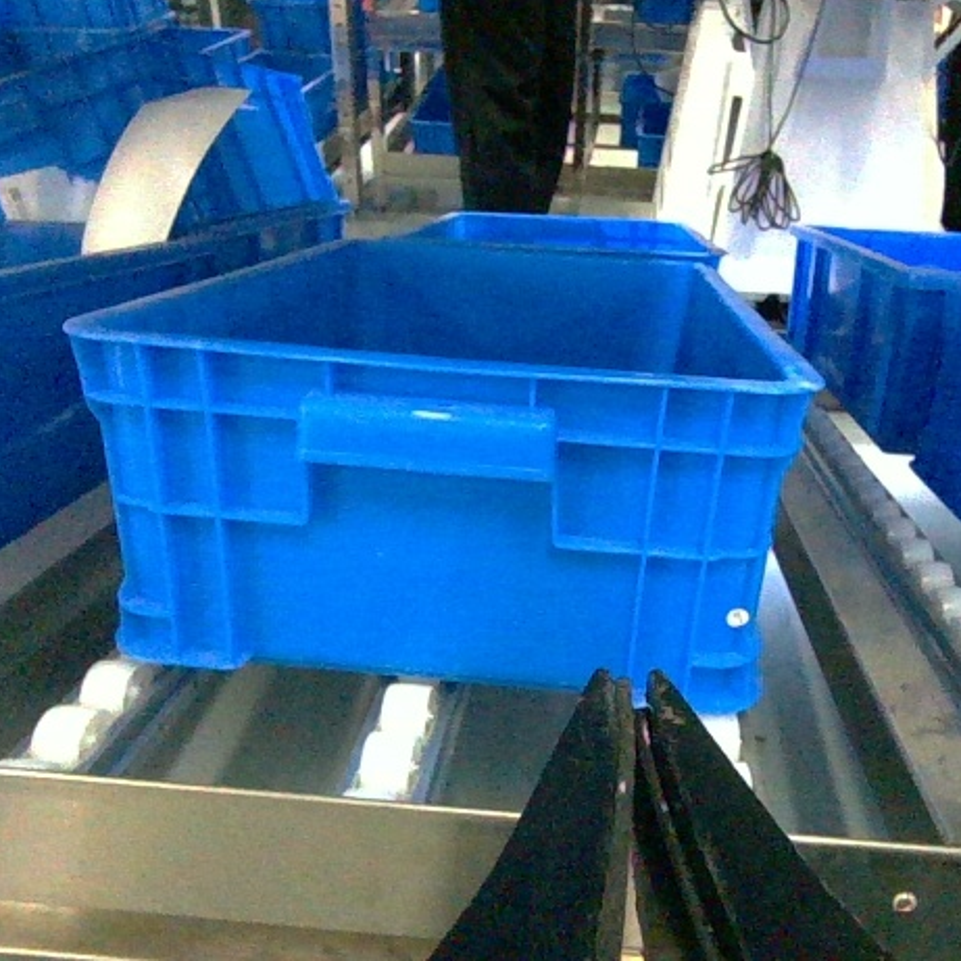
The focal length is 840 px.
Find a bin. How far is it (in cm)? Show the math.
Pixel: (432, 463)
Endpoints: (97, 417), (782, 477)
Size in the image = √((782 − 97)² + (477 − 417)²) = 688 px
Physical size ≈ 29.8 cm
Distance from the camera = focal length × physical size ÷ size in the image = 840 × 29.8 ÷ 688 = 36.4 cm
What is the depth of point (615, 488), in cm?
35.4
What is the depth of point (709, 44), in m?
1.433
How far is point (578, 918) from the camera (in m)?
0.062
